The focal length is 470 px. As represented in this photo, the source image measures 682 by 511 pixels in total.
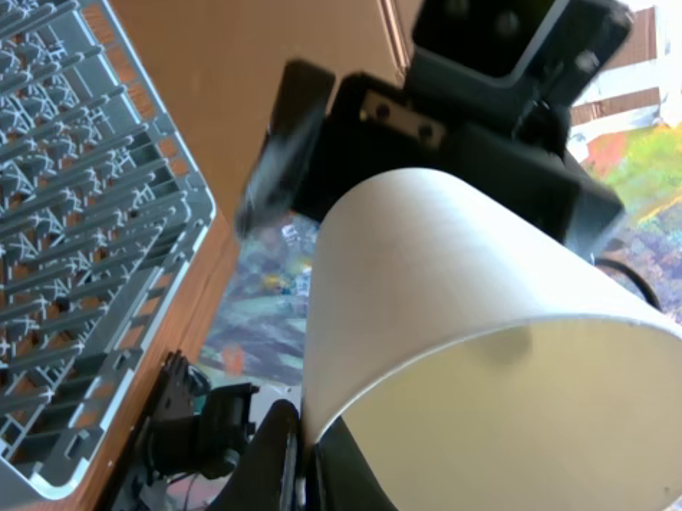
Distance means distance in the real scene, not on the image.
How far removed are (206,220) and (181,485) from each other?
0.359m

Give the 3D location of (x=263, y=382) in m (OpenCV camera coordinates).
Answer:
(-0.202, 0.328, 1.193)

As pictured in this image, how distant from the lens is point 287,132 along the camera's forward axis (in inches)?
6.49

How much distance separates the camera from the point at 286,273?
1.038 m

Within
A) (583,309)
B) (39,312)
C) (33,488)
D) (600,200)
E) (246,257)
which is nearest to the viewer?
(583,309)

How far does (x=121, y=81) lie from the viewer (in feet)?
1.994

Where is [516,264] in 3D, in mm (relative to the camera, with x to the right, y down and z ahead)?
(31, 2, 85)

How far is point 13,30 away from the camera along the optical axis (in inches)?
18.87

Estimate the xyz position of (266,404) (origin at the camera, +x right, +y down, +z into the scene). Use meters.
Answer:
(-0.083, 0.163, 0.506)

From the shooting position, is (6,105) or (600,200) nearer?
(600,200)

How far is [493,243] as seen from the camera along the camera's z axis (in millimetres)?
93

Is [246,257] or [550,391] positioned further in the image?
[246,257]

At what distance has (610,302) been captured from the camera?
0.077 meters

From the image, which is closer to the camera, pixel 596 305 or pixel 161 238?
pixel 596 305

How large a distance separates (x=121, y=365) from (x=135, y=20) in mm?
645

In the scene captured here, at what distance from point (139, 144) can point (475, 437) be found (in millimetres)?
657

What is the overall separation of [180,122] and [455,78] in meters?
0.798

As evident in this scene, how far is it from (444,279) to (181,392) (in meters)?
0.614

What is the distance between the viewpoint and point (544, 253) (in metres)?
0.091

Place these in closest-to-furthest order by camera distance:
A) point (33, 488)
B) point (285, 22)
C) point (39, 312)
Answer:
point (33, 488), point (39, 312), point (285, 22)

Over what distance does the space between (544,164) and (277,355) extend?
3.404 ft

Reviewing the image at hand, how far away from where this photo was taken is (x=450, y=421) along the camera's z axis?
133 millimetres

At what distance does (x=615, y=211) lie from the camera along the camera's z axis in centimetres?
18.0
